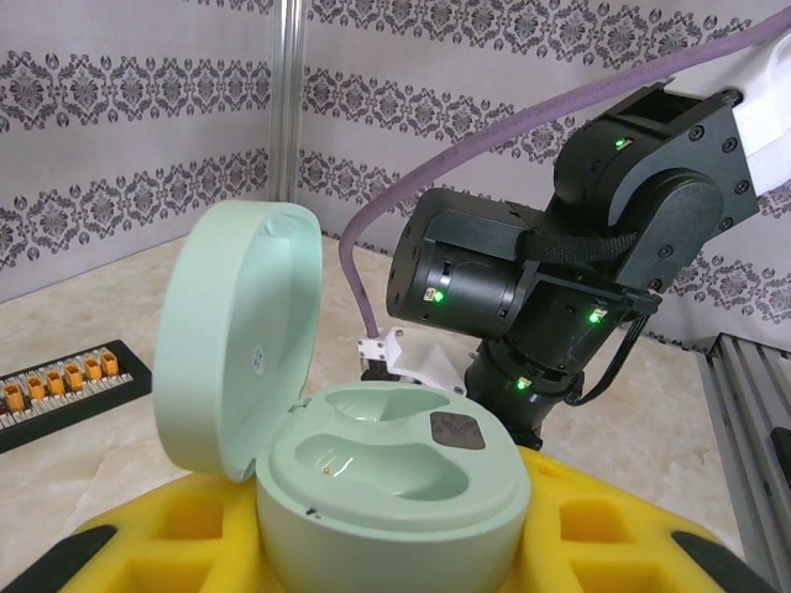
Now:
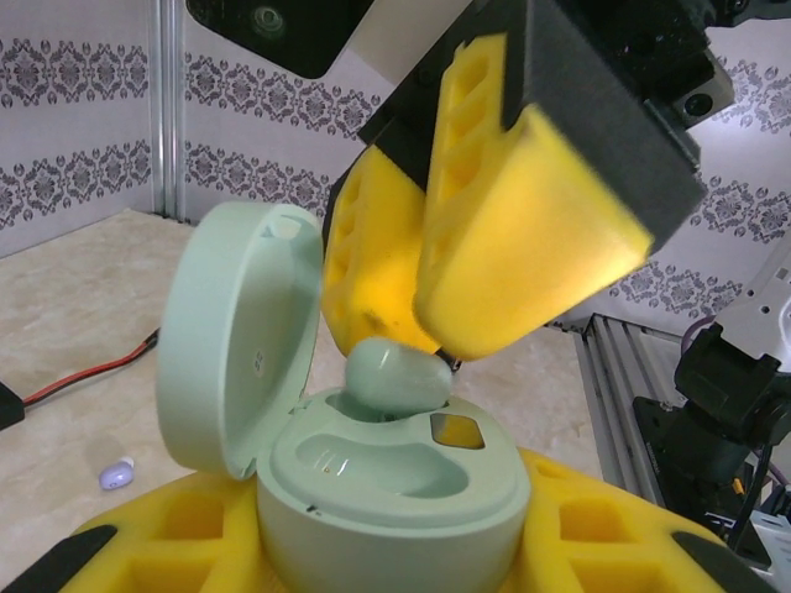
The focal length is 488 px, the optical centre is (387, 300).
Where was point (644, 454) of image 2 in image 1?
[788, 493]
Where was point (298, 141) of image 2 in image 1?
[405, 147]
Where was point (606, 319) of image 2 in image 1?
[736, 340]
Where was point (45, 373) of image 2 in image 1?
hidden
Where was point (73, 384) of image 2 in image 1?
hidden
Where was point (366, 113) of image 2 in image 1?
[475, 118]
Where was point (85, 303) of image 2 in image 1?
hidden
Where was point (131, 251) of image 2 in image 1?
hidden
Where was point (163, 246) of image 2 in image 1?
hidden
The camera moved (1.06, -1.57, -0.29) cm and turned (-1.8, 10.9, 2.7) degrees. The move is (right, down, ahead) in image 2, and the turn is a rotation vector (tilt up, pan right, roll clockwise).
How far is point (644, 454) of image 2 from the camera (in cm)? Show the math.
Same point in image 1: (788, 493)
Lens distortion: small
Without the rotation = (788, 493) rotated by (1.8, -10.9, -2.7) degrees = (656, 439)
Parallax in y = 439 - 454 = -15 px
Pixels from centre = 439 - 300 = 139 px
Depth = (focal length × move down - pixels from centre × move ahead) / parallax = (488 × (-1.57) - 139 × (-0.29)) / (-15) = (-766.16 - (-40.31)) / (-15) = -725.85 / (-15) = 48.4 cm
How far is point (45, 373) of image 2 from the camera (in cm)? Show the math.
Same point in image 1: hidden, so can't triangulate
Estimated depth ≈ 42.6 cm
